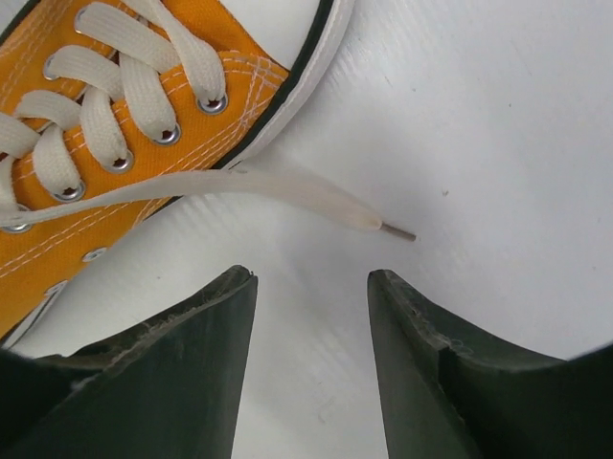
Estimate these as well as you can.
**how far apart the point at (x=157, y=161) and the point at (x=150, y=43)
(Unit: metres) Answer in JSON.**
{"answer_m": 0.034}

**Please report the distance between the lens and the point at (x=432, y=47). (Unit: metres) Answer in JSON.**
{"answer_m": 0.157}

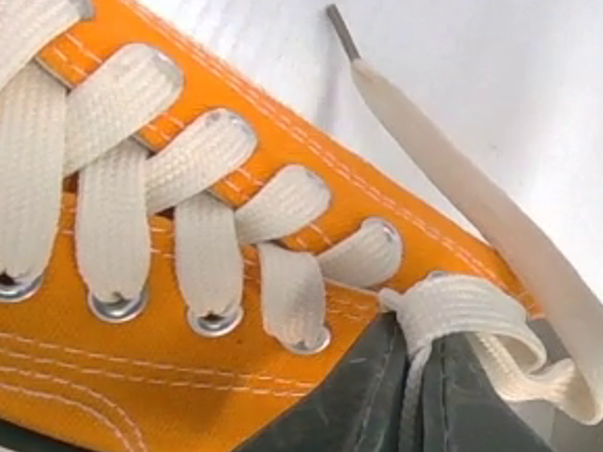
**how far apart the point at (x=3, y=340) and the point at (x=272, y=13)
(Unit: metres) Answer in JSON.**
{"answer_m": 0.117}

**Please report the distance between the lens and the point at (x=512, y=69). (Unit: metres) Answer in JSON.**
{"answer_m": 0.295}

